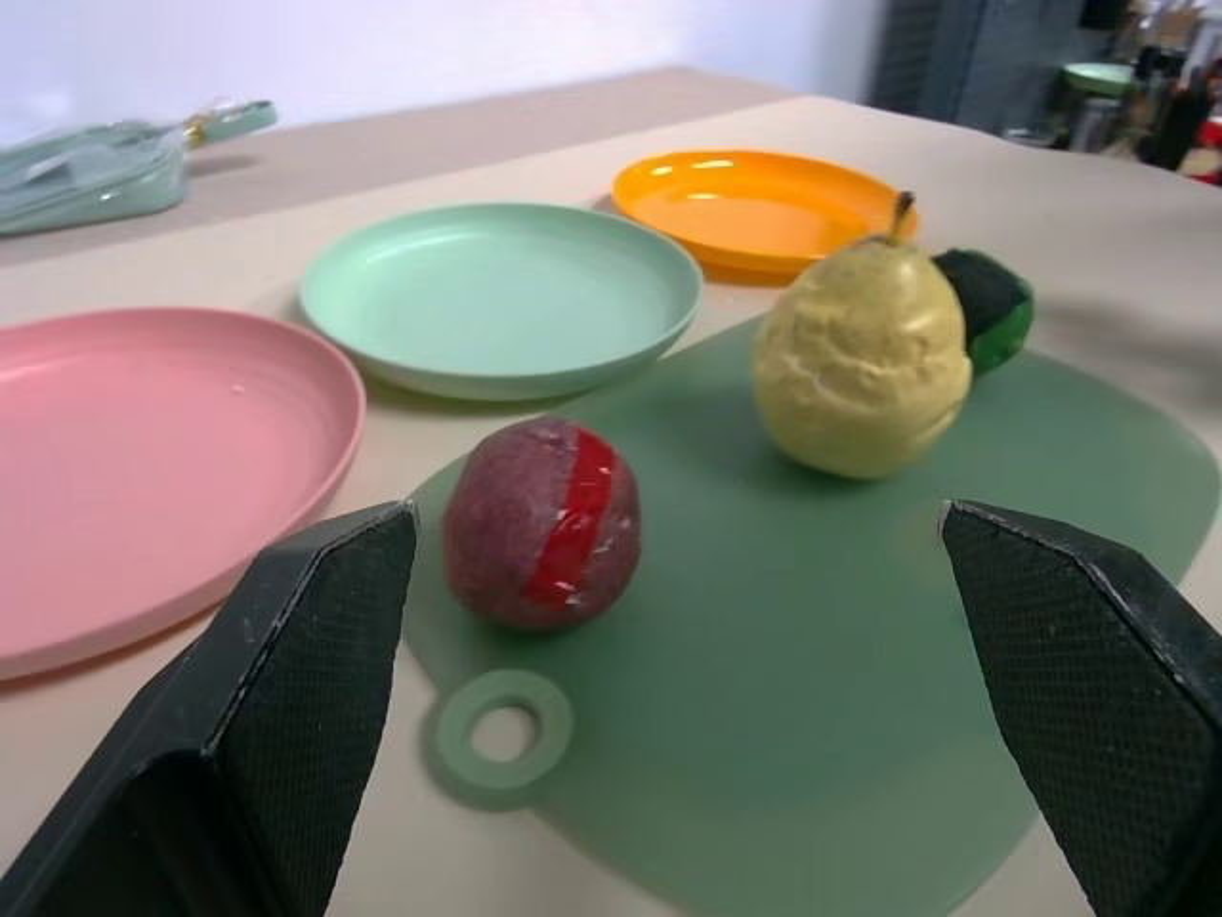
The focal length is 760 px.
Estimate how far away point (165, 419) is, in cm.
28.8
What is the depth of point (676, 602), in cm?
22.9
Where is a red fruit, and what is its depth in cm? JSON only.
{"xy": [543, 522], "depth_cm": 18.9}
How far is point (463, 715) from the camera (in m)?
0.192
